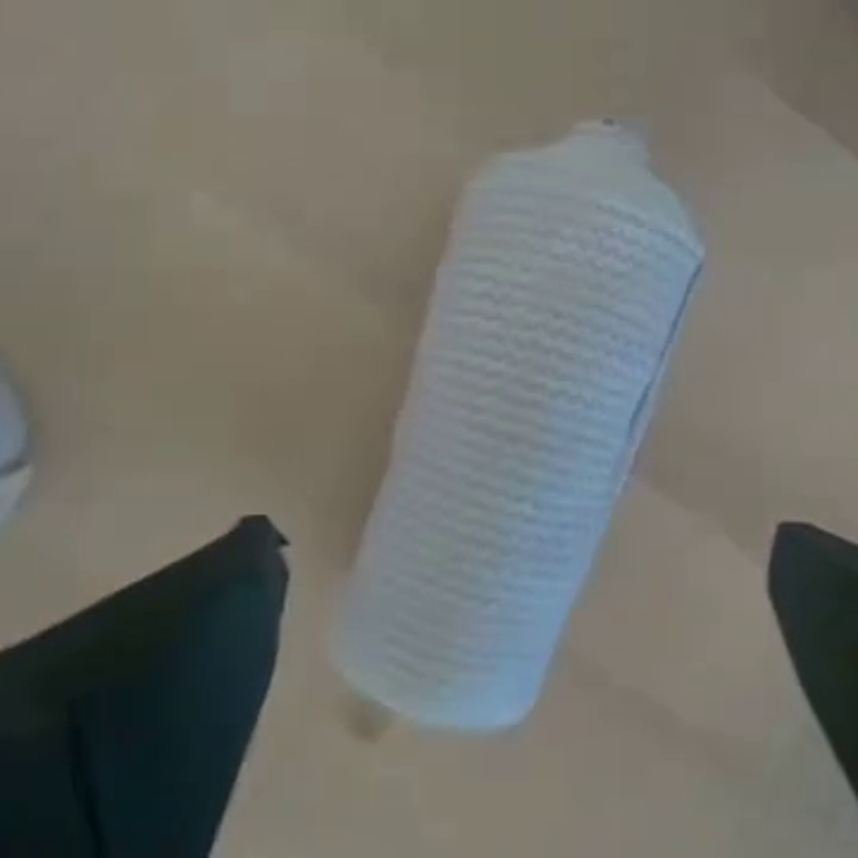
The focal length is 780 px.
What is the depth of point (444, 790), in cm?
20.3
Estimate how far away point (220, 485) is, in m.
0.183
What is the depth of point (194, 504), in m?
0.184
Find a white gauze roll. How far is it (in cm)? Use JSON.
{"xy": [570, 263], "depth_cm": 14.5}
